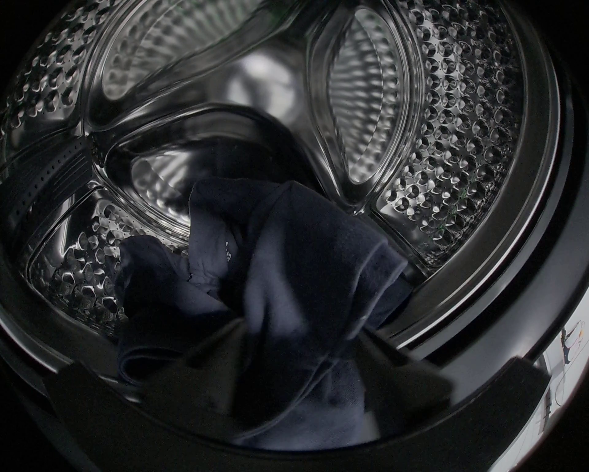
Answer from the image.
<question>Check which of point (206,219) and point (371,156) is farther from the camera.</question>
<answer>Point (371,156)</answer>
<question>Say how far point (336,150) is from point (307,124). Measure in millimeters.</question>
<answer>Approximately 58 mm</answer>
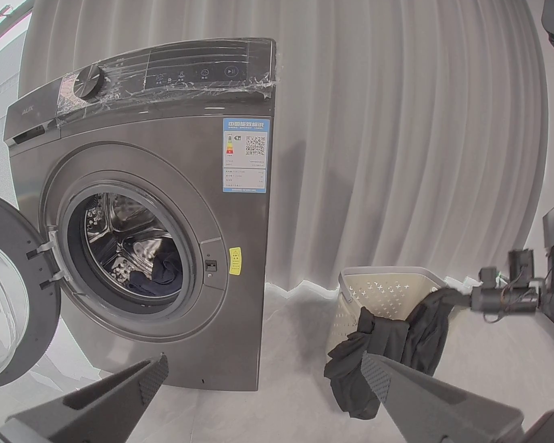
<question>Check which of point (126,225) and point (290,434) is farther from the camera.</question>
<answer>Point (126,225)</answer>
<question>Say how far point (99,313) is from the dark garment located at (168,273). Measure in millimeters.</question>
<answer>Approximately 223 mm</answer>
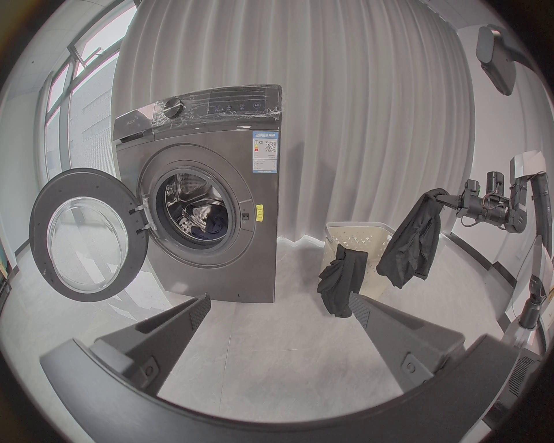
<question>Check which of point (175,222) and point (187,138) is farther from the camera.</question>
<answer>Point (175,222)</answer>
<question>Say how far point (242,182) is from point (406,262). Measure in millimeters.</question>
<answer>Approximately 521 mm</answer>
